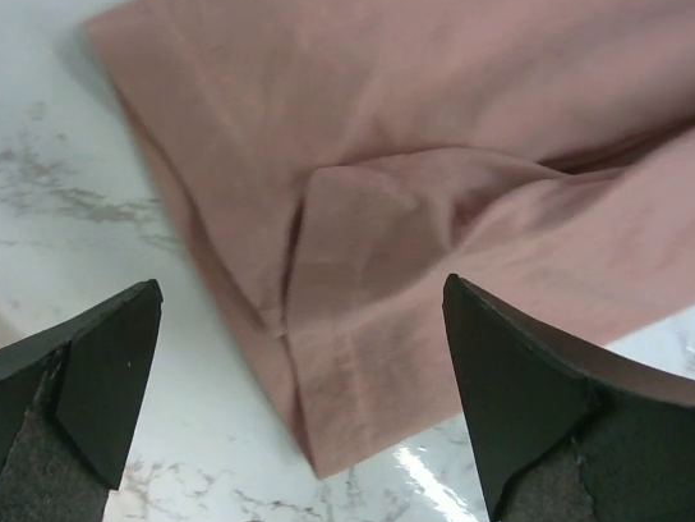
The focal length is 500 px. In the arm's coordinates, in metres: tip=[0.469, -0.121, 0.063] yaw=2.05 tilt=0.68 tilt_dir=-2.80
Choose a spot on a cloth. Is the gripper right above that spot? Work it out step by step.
Cloth: at (376, 109)
Going straight down, the gripper lands at: (289, 261)
Gap right in the picture ≈ 0.033 m
Gap up in the picture ≈ 0.054 m
Picture right, in the arm's axes = (cos(yaw), sin(yaw)) = (cos(2.05), sin(2.05)) = (-0.461, 0.887)
Picture up, in the arm's axes = (-sin(yaw), cos(yaw)) = (-0.887, -0.461)
Move = gap right × picture right + gap up × picture up = 0.033 × (-0.461, 0.887) + 0.054 × (-0.887, -0.461) = (-0.063, 0.004) m
New position = tip + move = (0.469, -0.121) + (-0.063, 0.004) = (0.406, -0.117) m
Distance to move = √((-0.063)² + 0.004²) = 0.063 m
Lined up (within 0.02 m)? 0.063 ≥ 0.02, so no
